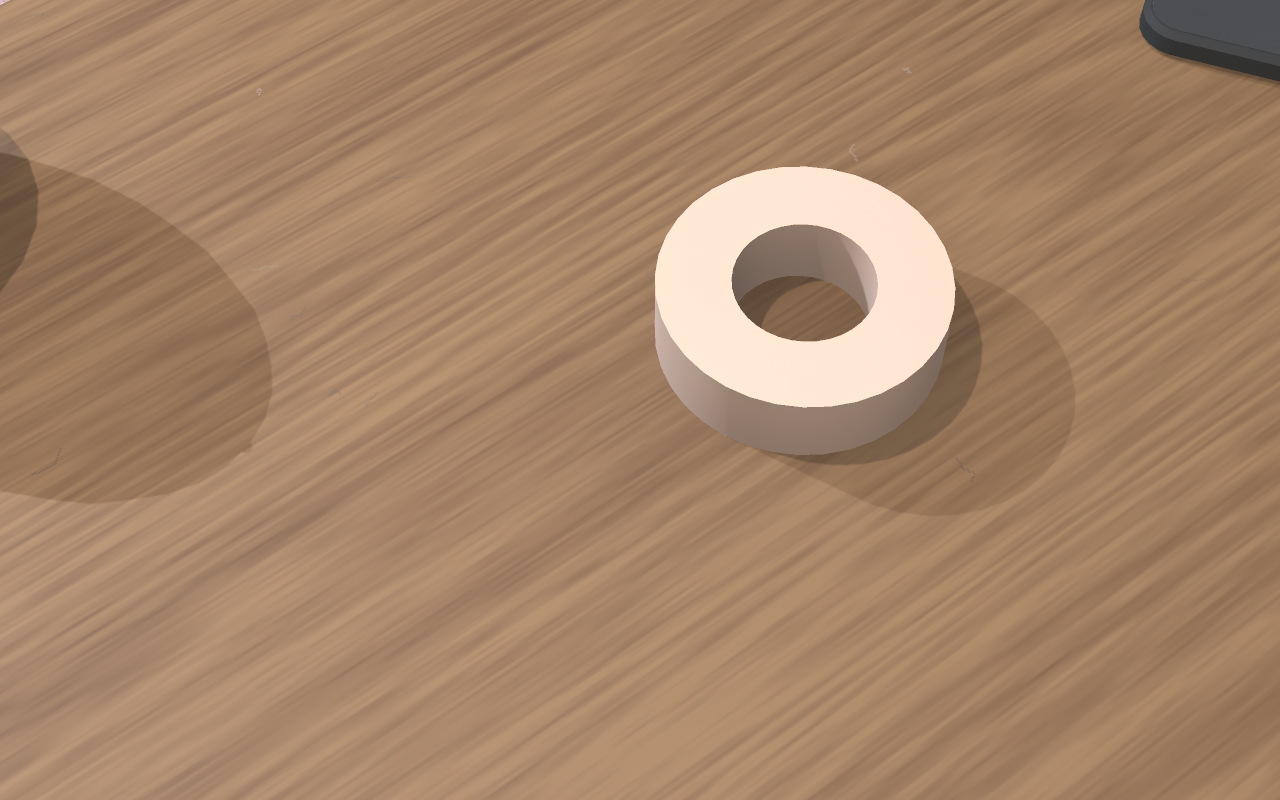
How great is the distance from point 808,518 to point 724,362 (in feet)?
0.12

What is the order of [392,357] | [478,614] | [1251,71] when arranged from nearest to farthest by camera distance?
[478,614] < [392,357] < [1251,71]

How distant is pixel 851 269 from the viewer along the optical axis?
435mm

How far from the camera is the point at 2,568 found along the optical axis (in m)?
0.41

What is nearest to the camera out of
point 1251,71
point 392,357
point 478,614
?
point 478,614

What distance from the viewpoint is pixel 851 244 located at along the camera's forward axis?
42.9 centimetres

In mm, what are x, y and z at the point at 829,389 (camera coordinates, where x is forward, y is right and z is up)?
(406, 40, 2)

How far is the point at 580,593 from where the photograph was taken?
40.1 centimetres

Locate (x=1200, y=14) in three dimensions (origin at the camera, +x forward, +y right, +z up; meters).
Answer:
(0.480, 0.140, 0.096)

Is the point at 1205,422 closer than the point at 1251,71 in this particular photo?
Yes

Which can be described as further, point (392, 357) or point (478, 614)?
point (392, 357)

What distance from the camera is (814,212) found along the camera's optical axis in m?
0.43

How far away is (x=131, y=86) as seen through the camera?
1.573 ft

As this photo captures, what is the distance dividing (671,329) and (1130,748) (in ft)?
0.42

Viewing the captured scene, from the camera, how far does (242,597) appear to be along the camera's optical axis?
40.1 centimetres

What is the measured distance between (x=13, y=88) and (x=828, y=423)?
22.4 cm

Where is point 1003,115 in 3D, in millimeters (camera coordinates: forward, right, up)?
(473, 89, 70)

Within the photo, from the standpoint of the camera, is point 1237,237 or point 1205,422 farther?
point 1237,237

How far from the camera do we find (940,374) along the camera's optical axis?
431 millimetres

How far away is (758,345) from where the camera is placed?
41.2 cm

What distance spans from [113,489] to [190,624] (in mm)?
38

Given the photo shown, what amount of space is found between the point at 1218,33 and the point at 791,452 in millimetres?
161
